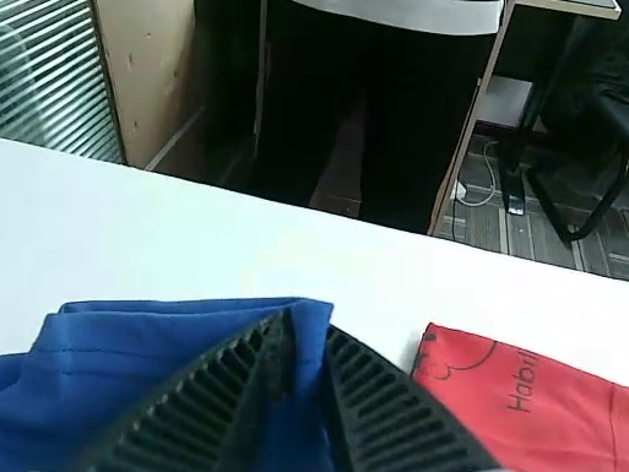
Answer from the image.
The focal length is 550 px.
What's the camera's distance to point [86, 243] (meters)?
About 0.559 meters.
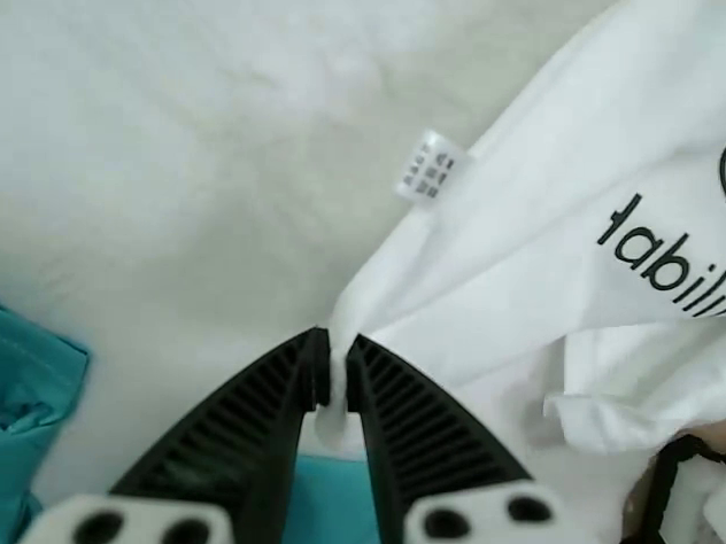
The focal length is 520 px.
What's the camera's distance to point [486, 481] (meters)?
About 0.084 meters.
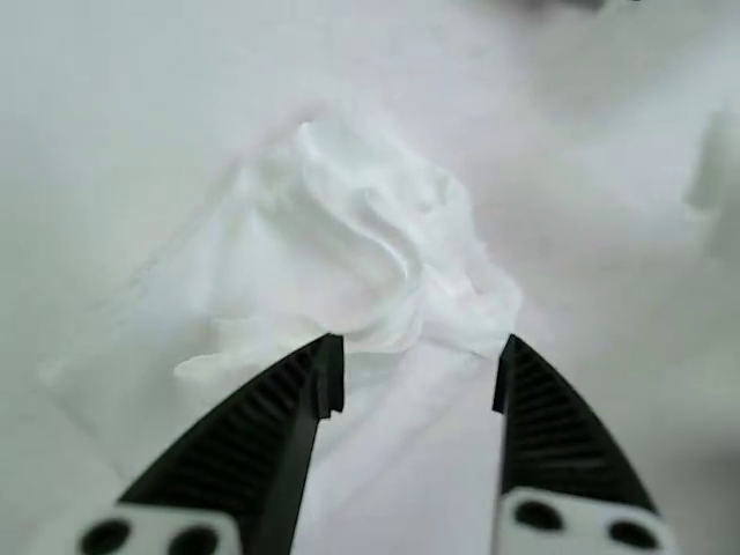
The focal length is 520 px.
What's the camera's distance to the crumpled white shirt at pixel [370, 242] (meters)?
About 0.207 meters.
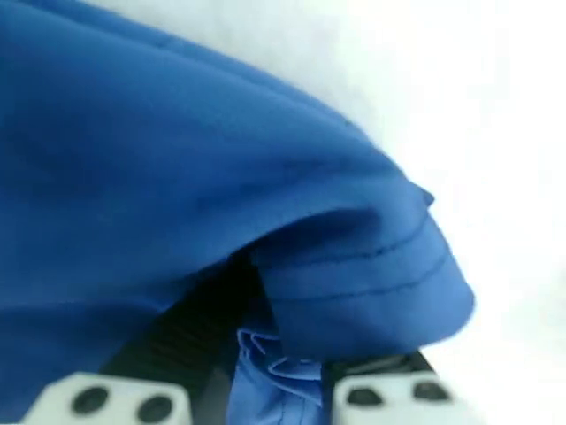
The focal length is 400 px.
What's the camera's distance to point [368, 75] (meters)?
About 0.080 meters.
